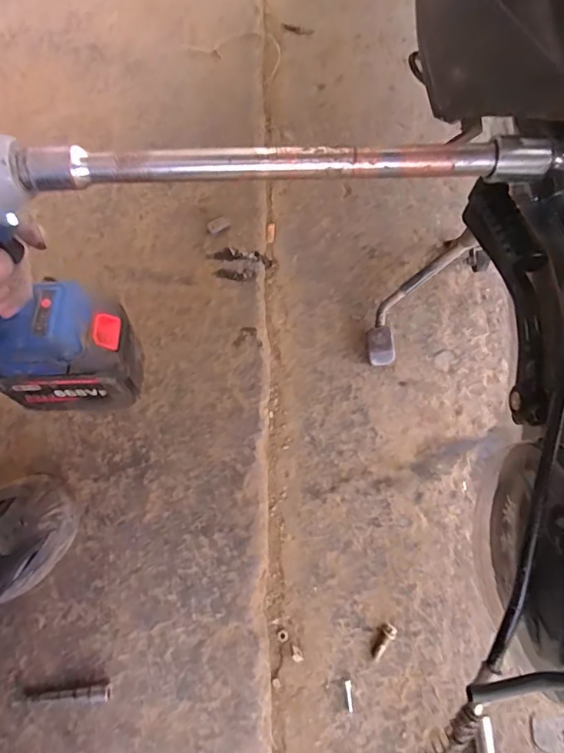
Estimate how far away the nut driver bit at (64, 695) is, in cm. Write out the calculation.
Edge pixels: (27, 700), (112, 691)
Physical span ≈ 8.5 cm
Apparent span = √((112 - 27)² + (700 - 691)²) = 85 px
Focal length ≈ 470 px
Depth = focal length · physical span / apparent span = 470 · 8.5 / 85 = 47.0 cm
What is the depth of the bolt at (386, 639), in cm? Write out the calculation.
Edge pixels: (395, 627), (371, 659)
Physical span ≈ 4.2 cm
Apparent span = √((395 - 371)² + (659 - 627)²) = 40 px
Depth = focal length · physical span / apparent span = 470 · 4.2 / 40 = 49.4 cm
